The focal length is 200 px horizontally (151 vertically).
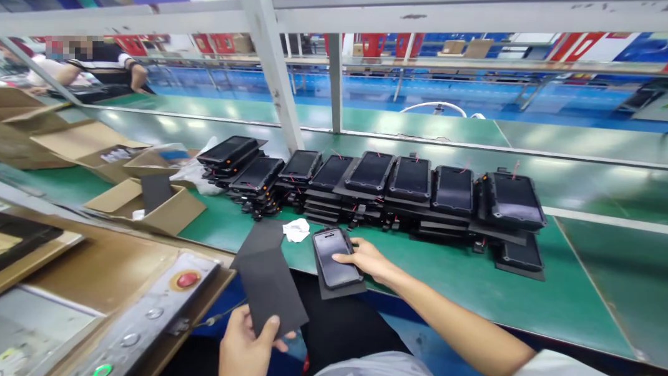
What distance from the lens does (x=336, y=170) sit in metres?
0.515

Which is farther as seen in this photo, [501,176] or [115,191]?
[115,191]

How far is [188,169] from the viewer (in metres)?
0.580

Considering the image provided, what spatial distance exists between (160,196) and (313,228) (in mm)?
460

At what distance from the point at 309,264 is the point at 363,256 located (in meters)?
0.169

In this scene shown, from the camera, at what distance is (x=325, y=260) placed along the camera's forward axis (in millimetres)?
440

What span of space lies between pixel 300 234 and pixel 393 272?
272mm

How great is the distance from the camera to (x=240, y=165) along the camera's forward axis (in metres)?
0.557

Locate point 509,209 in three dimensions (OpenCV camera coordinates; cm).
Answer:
(32.7, 5.4, 36.3)

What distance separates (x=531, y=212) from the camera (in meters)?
0.359

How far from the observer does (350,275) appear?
1.323 ft

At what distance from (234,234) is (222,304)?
0.225 metres

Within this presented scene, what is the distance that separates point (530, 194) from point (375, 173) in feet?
1.011

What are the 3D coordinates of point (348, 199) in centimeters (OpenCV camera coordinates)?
(3.3, 3.6, 46.0)

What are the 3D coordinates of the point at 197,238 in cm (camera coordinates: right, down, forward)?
(-39.5, 19.2, 55.6)

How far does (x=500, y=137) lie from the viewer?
3910mm

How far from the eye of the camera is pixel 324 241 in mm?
474

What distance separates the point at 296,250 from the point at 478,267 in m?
0.450

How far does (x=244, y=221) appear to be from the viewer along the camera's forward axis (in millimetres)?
584
